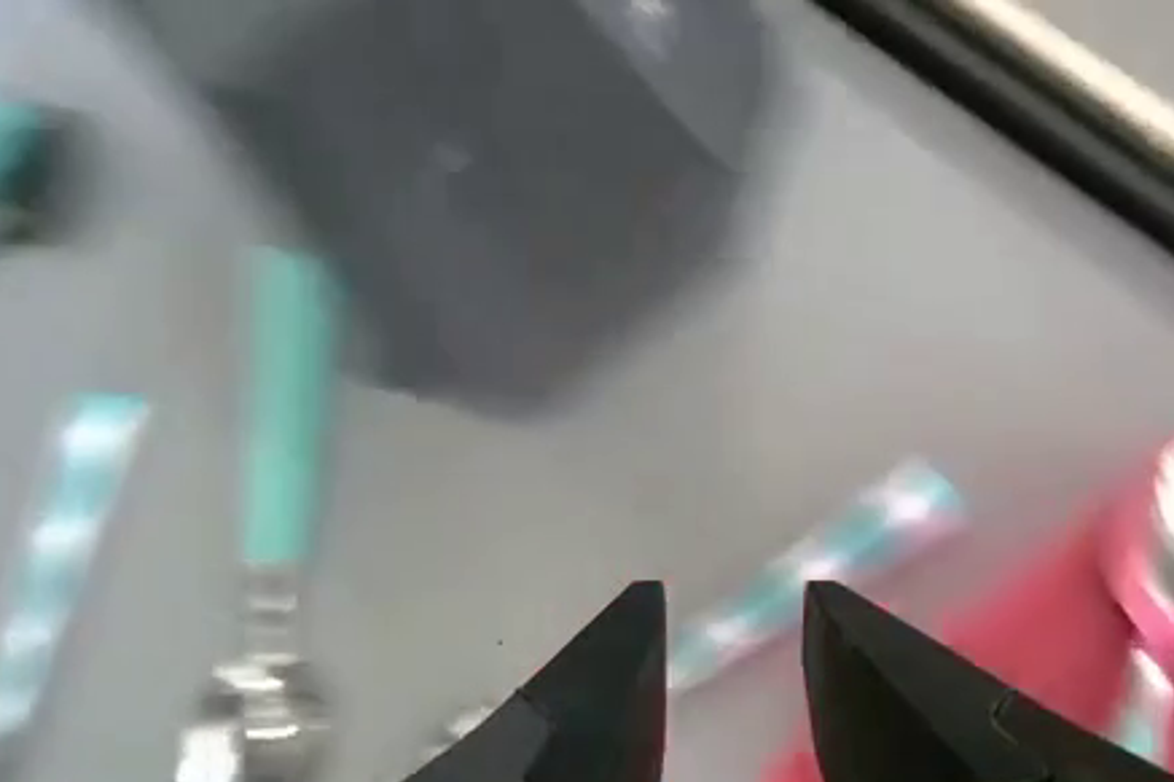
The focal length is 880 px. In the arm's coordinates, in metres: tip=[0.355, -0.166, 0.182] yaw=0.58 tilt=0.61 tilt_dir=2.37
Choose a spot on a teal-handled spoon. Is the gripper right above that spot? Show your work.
Teal-handled spoon: pixel (259, 729)
Where the gripper would land: (786, 662)
Gap right in the picture ~ -0.167 m
Gap up in the picture ~ -0.022 m
Picture right, in the arm's axes = (cos(yaw), sin(yaw)) = (cos(0.58), sin(0.58)) = (0.836, 0.548)
Picture up, in the arm's axes = (-sin(yaw), cos(yaw)) = (-0.548, 0.836)
Move = gap right * picture right + gap up * picture up = -0.167 * (0.836, 0.548) + (-0.022) * (-0.548, 0.836) = (-0.128, -0.110) m
Goal = tip + move = (0.355, -0.166) + (-0.128, -0.110) = (0.227, -0.276) m
Length of the move = sqrt((-0.128)**2 + (-0.110)**2) = 0.169 m
Lined up (within 0.02 m)? 0.169 >= 0.02, so no
